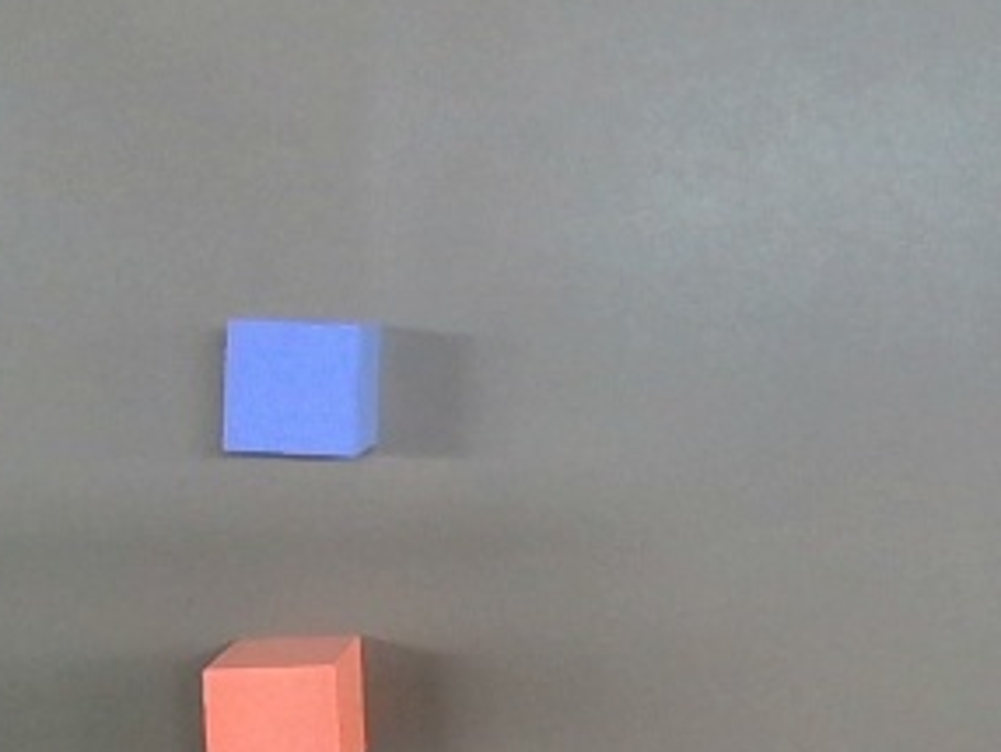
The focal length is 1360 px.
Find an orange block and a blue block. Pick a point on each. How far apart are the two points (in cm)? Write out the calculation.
Orange block: pixel (281, 697), depth ≈ 62.5 cm
Blue block: pixel (295, 376), depth ≈ 61.8 cm
Gap across the image ≈ 14.9 cm
Depth gap = 62.5 − 61.8 = 0.7 cm
Distance = √(gap across the image² + depth gap²) = √(14.9² + 0.7²) = 14.9 cm
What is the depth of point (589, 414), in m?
0.677
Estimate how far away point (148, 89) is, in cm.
66.7
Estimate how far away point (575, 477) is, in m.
0.679
